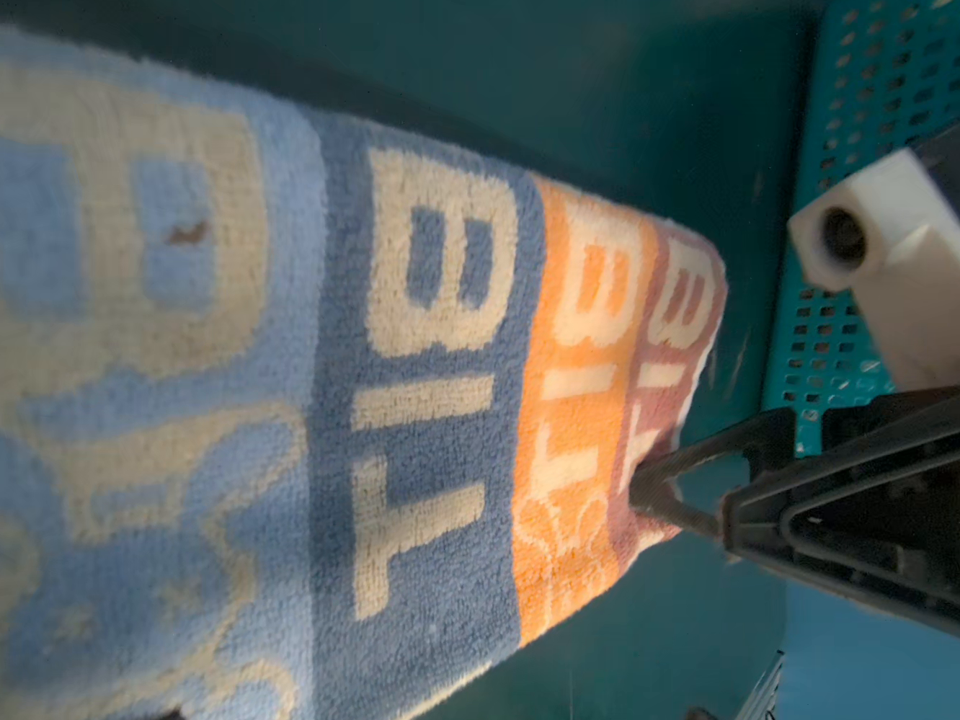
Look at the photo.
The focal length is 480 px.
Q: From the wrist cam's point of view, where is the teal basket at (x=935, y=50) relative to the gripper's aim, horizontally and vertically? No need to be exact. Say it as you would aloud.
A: Right twenty-six centimetres, then up fourteen centimetres.
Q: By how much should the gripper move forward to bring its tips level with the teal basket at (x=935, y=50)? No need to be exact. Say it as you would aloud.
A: Twenty-four centimetres.
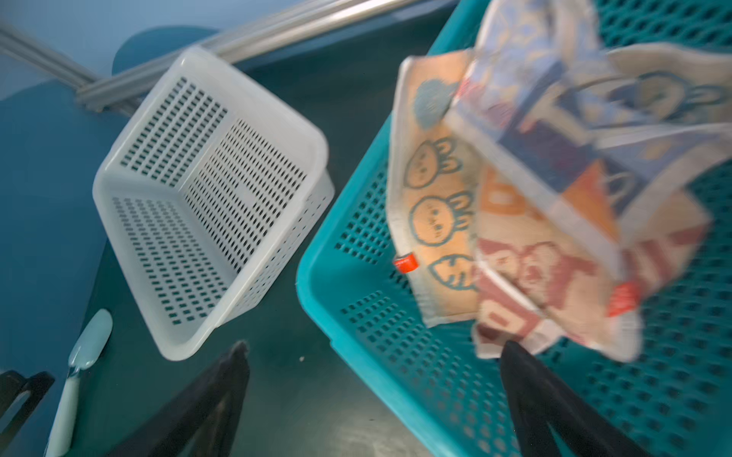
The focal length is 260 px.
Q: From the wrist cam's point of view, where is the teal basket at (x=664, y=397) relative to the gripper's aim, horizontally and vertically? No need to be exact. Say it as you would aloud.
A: Right nineteen centimetres, then down eight centimetres.
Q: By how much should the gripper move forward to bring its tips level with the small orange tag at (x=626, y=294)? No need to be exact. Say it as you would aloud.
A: Six centimetres.
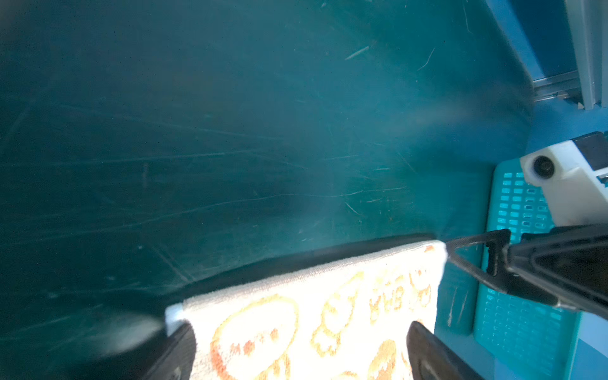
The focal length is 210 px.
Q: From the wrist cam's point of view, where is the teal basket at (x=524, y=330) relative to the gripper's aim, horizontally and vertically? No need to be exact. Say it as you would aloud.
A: Right thirty-one centimetres, then down nineteen centimetres.
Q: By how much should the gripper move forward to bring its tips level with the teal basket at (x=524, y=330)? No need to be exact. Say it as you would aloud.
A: Twelve centimetres.
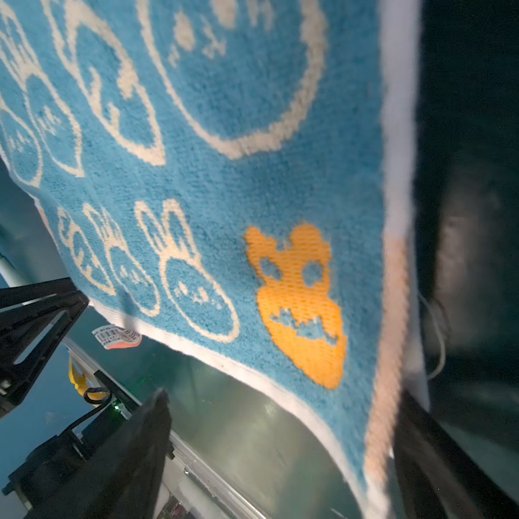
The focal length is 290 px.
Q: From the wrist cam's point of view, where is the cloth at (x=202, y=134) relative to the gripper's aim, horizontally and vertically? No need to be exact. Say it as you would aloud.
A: Left two centimetres, then up eight centimetres.
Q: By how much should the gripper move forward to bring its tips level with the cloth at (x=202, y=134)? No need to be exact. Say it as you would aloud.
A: Two centimetres.
